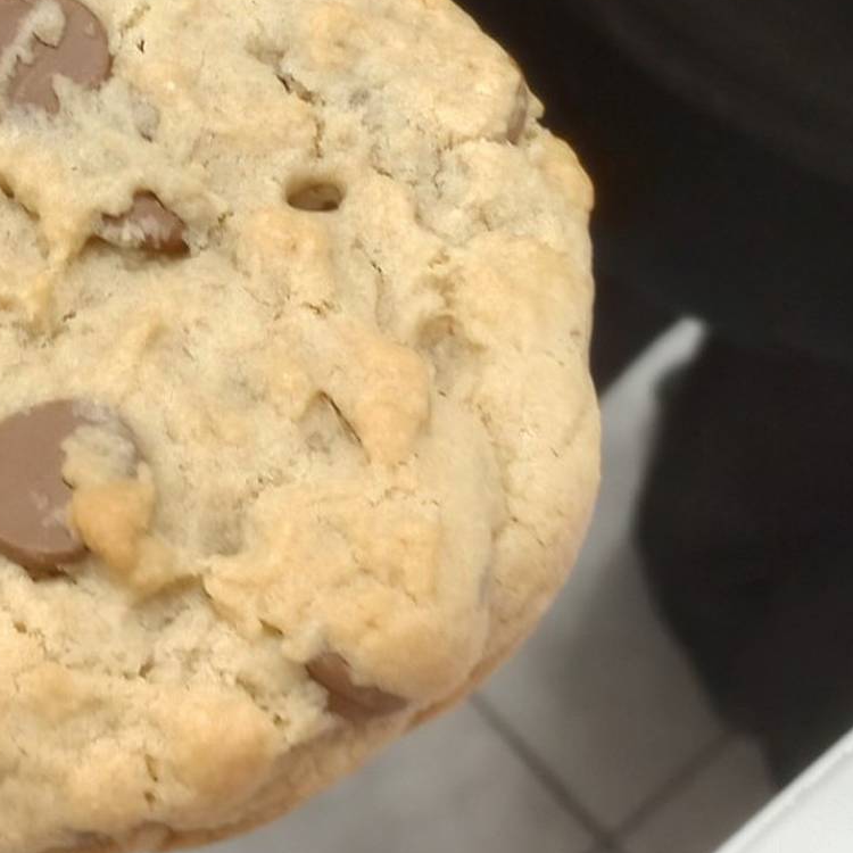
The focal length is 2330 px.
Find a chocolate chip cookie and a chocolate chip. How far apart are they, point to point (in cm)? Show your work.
Chocolate chip cookie: at (22, 362), depth ≈ 20.3 cm
Chocolate chip: at (31, 483), depth ≈ 19.6 cm
Gap across the image ≈ 1.0 cm
Depth gap = 20.3 - 19.6 = 0.7 cm
Distance = sqrt(gap across the image^2 + depth gap^2) = sqrt(1.0^2 + 0.7^2) = 1.2 cm
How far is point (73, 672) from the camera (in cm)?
19.5
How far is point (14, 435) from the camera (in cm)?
19.8
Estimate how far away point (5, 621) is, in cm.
19.5
